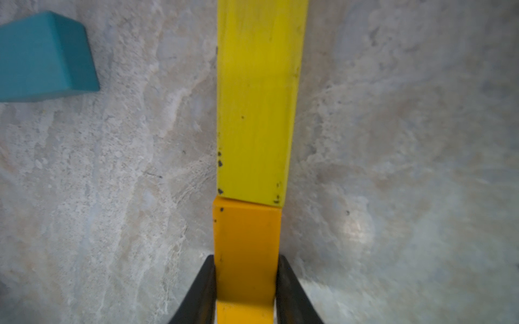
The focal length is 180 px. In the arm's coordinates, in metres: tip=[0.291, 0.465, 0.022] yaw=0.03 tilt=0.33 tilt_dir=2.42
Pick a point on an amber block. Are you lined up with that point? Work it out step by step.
Amber block: at (246, 233)
Spot straight below the gripper: (249, 265)
Gap right in the picture: about 0.003 m
Gap up in the picture: about 0.027 m
Picture right, in the arm's axes = (cos(yaw), sin(yaw)) = (cos(0.03), sin(0.03)) = (1.000, 0.030)
Picture up, in the arm's axes = (-sin(yaw), cos(yaw)) = (-0.030, 1.000)
Move = gap right * picture right + gap up * picture up = 0.003 * (1.000, 0.030) + 0.027 * (-0.030, 1.000) = (0.002, 0.027) m
Target = tip + move = (0.291, 0.465) + (0.002, 0.027) = (0.293, 0.492) m
Length of the move = sqrt(0.002^2 + 0.027^2) = 0.027 m
Lined up (within 0.02 m)? 0.027 >= 0.02, so no
